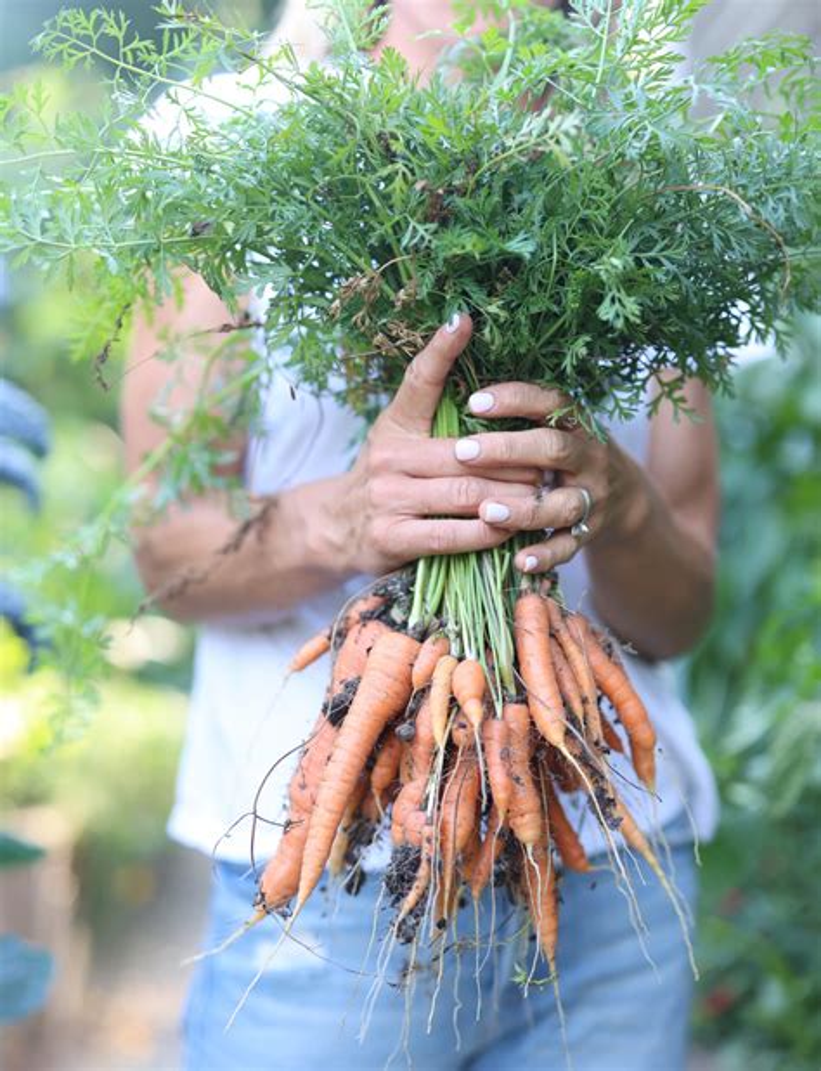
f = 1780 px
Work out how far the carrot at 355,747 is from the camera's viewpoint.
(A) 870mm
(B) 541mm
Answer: A
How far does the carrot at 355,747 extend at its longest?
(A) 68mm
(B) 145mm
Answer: B
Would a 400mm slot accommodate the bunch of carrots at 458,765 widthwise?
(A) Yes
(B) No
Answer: A
